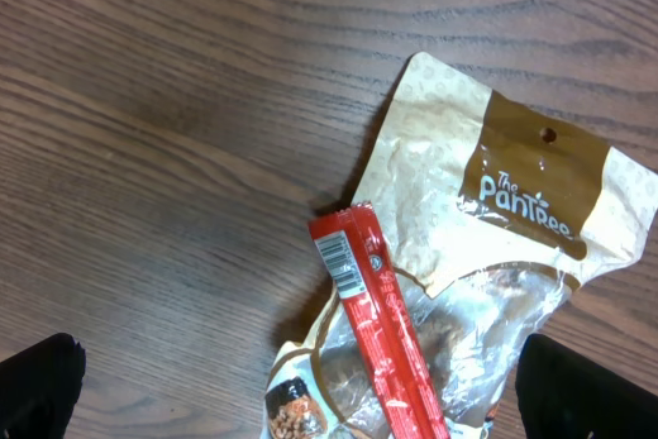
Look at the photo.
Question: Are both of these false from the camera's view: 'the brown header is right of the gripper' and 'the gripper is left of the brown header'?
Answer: no

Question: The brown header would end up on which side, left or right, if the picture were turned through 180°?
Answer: left

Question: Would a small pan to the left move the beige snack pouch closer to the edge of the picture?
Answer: yes

